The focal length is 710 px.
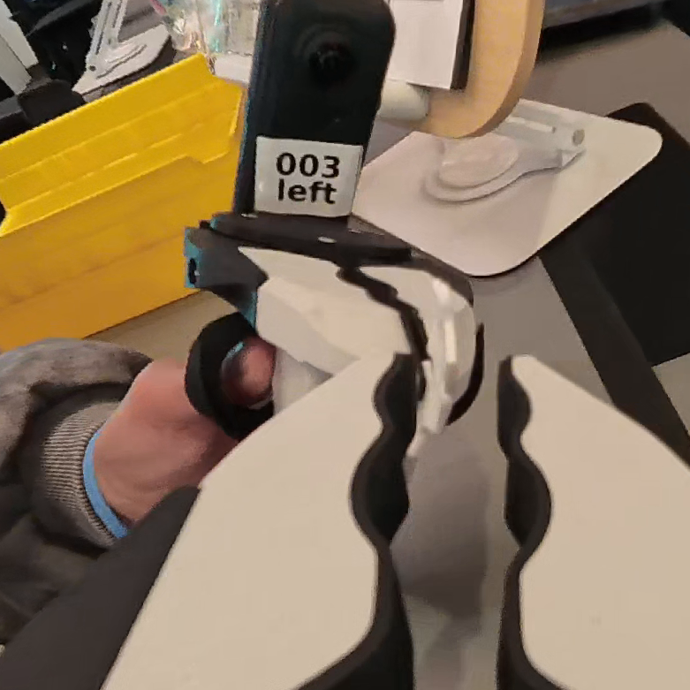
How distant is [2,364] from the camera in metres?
0.360

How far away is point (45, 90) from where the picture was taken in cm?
101.1

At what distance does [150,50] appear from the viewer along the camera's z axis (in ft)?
4.329

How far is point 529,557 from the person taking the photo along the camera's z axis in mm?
79

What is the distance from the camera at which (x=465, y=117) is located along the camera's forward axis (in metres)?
0.338

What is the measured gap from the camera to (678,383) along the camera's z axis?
12.49 inches

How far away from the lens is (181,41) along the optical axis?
1.749 ft

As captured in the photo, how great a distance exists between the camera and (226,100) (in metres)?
0.695
